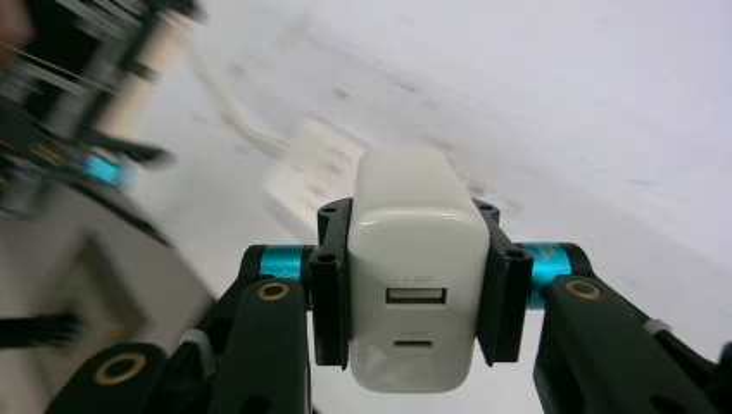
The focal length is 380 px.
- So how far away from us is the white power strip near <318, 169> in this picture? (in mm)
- Relative to the camera, the white power strip near <318, 169> sits at a depth of 356 mm.
